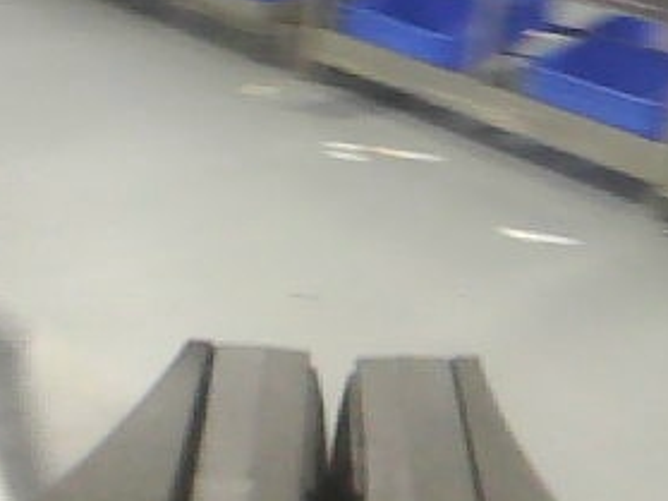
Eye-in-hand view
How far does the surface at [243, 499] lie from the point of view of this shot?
0.3 ft
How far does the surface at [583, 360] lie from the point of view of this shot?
7.0 ft
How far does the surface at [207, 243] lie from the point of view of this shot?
7.6 ft
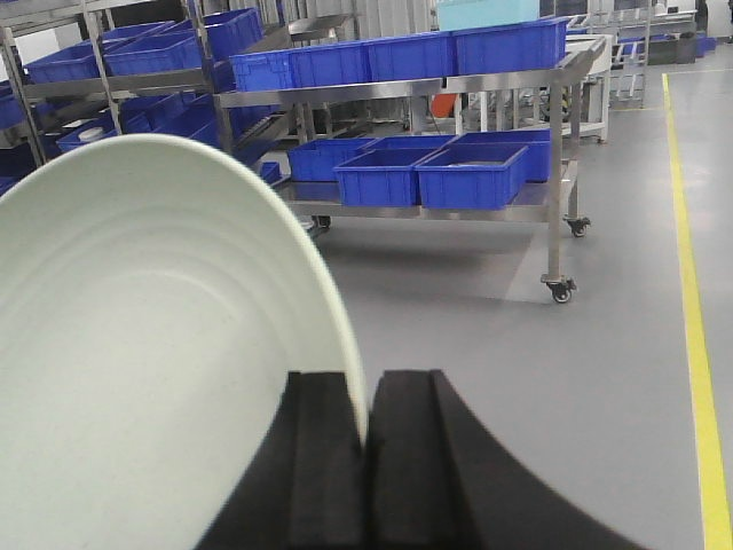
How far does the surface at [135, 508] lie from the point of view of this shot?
0.5 ft
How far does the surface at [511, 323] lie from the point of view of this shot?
6.9 ft
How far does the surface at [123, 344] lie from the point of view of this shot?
0.6 ft
